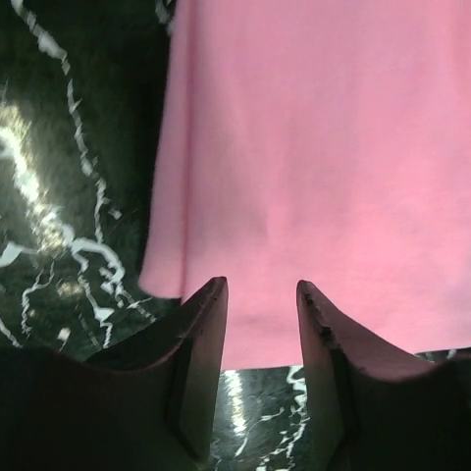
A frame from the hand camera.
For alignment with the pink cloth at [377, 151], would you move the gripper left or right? right
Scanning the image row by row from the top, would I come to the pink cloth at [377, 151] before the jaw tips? yes
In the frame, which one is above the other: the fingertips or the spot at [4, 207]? the spot at [4, 207]
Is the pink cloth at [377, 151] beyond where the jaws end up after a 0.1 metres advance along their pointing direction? no
